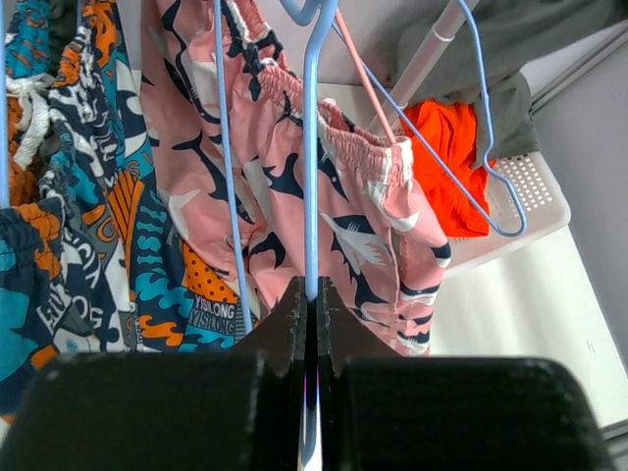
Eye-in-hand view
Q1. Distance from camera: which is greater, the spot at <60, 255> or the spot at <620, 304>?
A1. The spot at <620, 304>

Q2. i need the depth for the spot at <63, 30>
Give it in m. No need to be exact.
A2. About 0.30 m

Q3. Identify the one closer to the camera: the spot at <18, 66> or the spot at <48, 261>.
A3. The spot at <48, 261>

